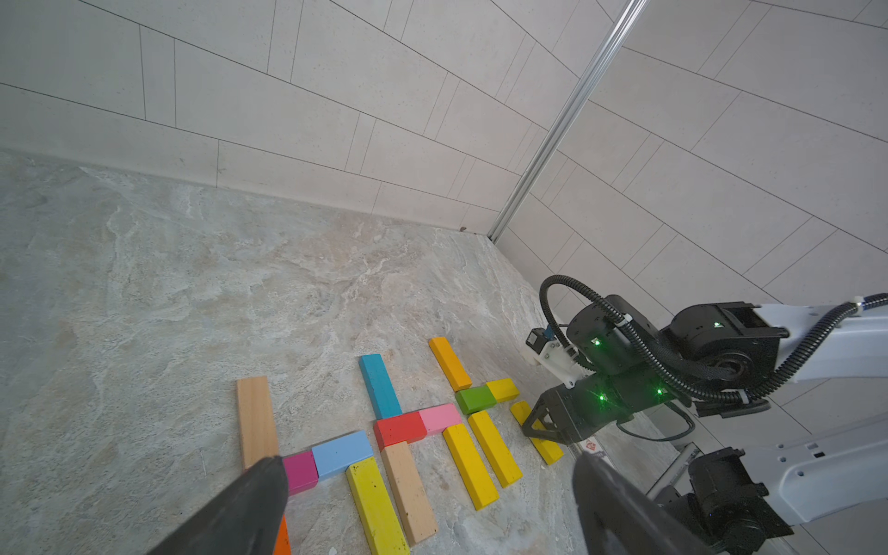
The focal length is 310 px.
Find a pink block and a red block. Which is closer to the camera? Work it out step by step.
Pink block: pixel (439, 417), depth ≈ 41.0 cm
Red block: pixel (399, 428), depth ≈ 37.0 cm
Comparison: 37.0 < 41.0
Closer: red block
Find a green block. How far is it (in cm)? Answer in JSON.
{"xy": [476, 399], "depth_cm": 45.9}
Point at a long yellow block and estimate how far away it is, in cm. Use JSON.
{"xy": [466, 457], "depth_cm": 38.7}
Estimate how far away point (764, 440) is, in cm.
58.9
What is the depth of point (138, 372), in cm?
29.2
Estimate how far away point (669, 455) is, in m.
0.605
